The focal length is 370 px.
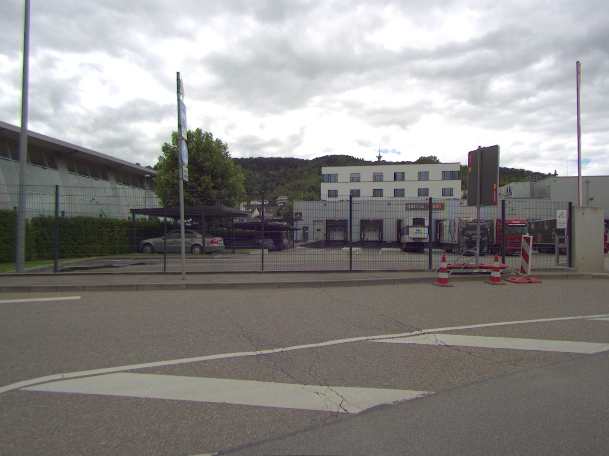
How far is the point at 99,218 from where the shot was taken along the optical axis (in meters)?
18.6

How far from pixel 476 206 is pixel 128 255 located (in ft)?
49.6

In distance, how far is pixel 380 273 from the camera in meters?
9.59

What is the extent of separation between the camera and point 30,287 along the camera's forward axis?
7.43 m

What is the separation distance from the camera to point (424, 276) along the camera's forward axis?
9835 millimetres

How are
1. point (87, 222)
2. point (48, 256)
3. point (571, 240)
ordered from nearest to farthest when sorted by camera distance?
point (571, 240), point (48, 256), point (87, 222)

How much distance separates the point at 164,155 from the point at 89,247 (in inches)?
522

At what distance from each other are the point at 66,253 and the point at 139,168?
36096 millimetres

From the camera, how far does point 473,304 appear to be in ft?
23.0

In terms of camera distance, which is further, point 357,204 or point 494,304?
point 357,204

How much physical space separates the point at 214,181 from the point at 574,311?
23.5 metres

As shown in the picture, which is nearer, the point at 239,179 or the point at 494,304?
the point at 494,304

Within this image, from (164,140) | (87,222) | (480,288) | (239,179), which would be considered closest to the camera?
(480,288)

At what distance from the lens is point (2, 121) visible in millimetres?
29415

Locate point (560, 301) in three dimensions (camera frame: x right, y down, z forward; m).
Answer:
(5.08, 1.41, 7.45)

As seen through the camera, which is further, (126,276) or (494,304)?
(126,276)

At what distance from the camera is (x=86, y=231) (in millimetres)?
17520

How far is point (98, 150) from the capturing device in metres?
39.8

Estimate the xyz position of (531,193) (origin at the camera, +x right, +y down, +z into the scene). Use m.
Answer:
(33.36, -4.77, 55.24)

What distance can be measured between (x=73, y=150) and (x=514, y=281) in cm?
4195

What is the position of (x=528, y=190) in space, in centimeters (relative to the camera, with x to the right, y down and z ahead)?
(3546, -575, 5948)

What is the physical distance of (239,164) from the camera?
29286 millimetres

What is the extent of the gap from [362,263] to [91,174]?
1524 inches
